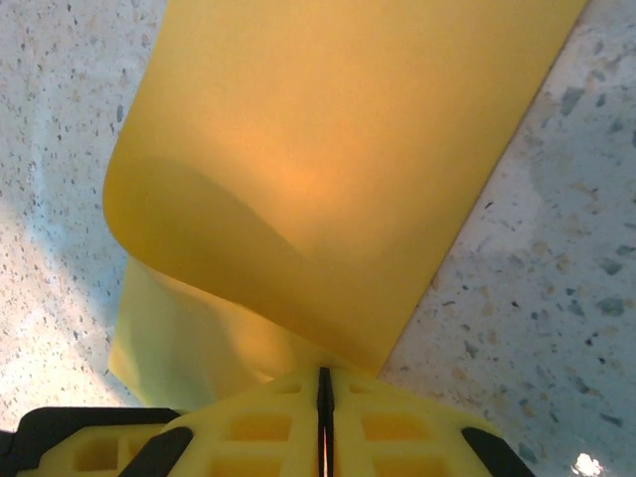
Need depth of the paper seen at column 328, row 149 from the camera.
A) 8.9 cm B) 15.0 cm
A
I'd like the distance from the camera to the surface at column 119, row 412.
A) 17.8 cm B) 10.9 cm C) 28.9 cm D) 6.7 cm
B
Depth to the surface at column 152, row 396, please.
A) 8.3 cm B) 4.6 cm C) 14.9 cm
C
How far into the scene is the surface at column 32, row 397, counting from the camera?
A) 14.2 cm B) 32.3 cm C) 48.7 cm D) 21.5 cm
D
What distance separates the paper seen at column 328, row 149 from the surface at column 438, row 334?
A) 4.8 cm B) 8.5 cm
A
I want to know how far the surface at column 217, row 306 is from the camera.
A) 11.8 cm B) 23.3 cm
A
